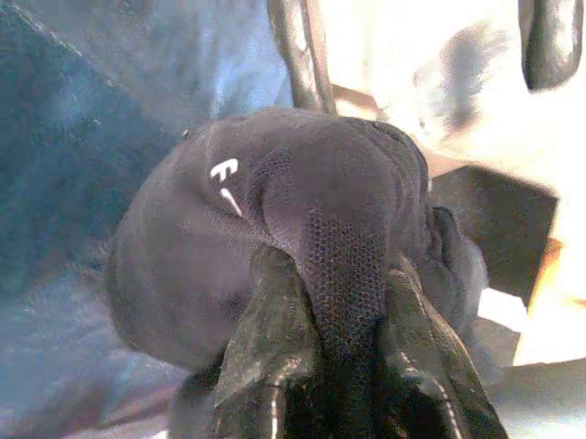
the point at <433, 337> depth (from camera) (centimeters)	6
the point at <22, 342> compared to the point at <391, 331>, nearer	point at <391, 331>
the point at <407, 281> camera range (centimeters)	7
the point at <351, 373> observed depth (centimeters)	6
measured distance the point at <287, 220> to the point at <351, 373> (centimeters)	3
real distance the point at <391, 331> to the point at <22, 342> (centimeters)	18
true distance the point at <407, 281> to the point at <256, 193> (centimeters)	4
